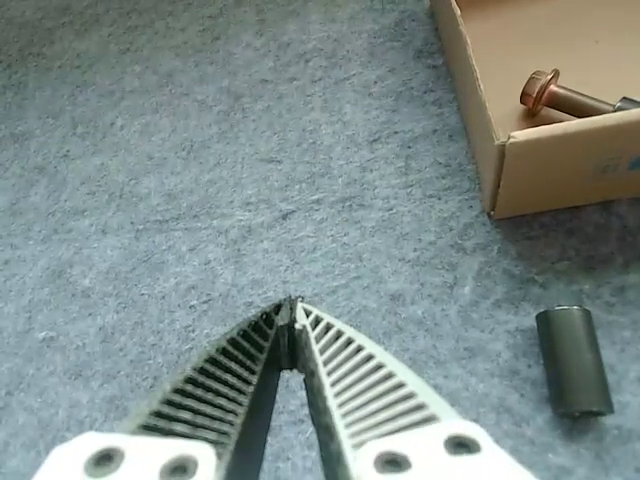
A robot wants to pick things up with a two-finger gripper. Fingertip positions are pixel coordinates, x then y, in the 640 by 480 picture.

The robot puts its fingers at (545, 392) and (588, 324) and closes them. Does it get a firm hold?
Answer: No

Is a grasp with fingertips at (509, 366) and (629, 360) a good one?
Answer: Yes

